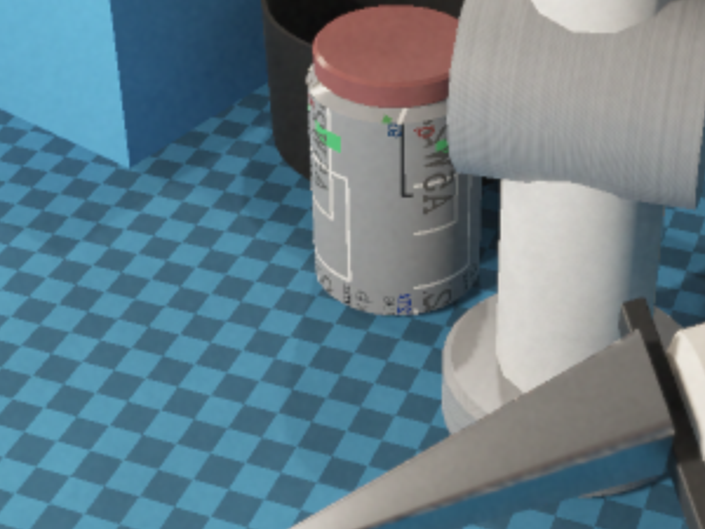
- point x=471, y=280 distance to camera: 82.0cm.
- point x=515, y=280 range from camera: 68.3cm.
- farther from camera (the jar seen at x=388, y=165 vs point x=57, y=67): Point x=57, y=67.
